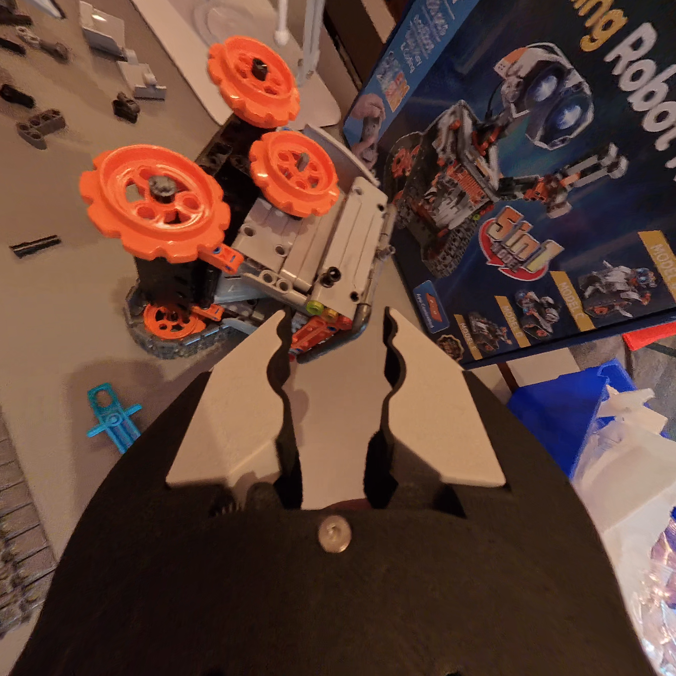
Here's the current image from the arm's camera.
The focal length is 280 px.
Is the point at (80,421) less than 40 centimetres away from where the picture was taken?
yes
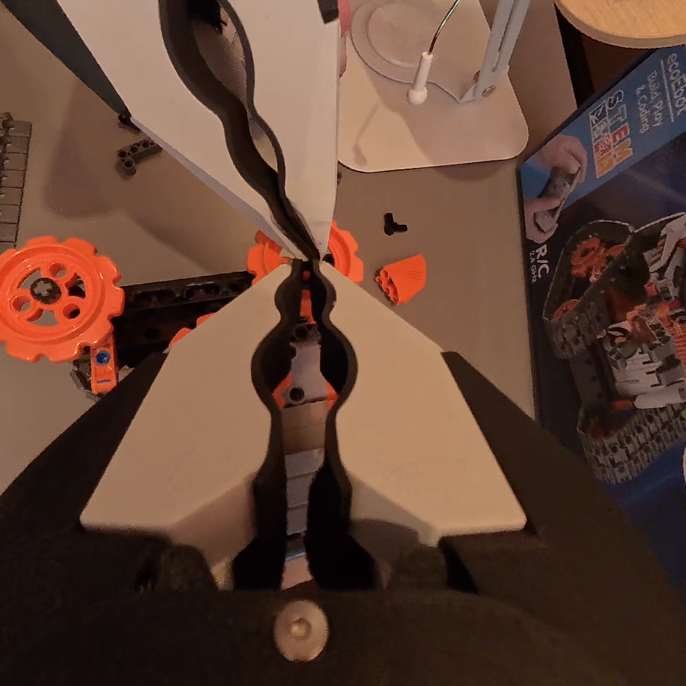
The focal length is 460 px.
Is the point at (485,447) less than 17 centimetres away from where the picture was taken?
yes
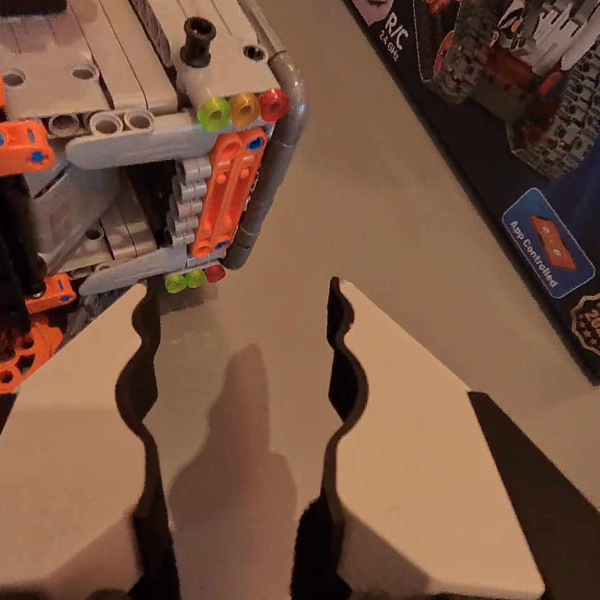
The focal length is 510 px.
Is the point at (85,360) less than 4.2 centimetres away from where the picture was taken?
no
